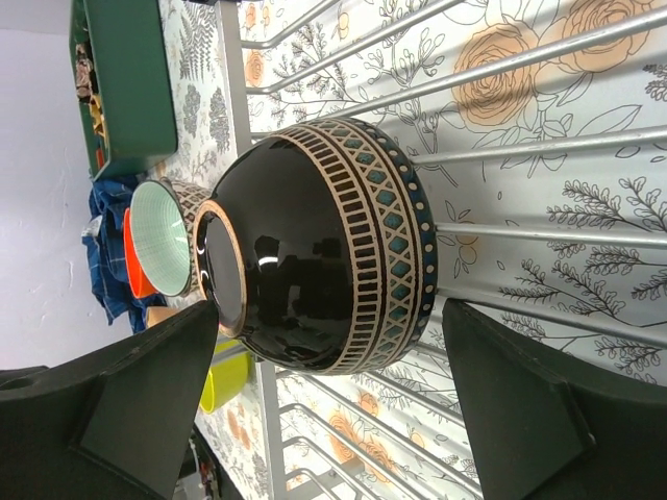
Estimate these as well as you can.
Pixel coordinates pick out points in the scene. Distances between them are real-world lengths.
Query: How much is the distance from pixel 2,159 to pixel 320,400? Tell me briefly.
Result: Roughly 80.6 centimeters in a straight line.
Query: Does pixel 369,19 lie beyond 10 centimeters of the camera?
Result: Yes.
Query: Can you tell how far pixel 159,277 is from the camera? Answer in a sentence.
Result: It's 41.7 centimeters away.
